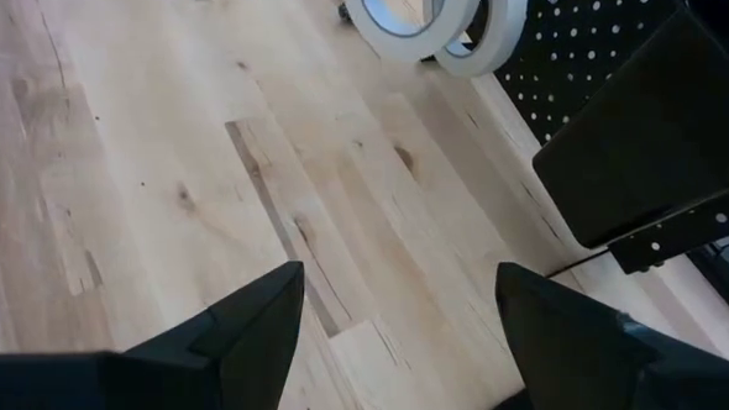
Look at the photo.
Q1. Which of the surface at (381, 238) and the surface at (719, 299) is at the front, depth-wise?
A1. The surface at (381, 238) is closer to the camera.

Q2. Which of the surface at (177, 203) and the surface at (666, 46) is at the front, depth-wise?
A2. The surface at (666, 46) is closer to the camera.

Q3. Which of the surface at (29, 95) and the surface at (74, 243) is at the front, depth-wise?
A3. The surface at (74, 243) is closer to the camera.

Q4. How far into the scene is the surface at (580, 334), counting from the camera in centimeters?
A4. About 7.1 centimetres from the camera.

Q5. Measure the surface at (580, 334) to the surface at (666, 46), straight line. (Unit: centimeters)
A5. They're about 19.7 centimetres apart.

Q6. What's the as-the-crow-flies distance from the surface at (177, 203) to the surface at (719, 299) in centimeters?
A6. ~49.5 centimetres

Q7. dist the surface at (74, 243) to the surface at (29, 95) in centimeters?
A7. roughly 13.4 centimetres

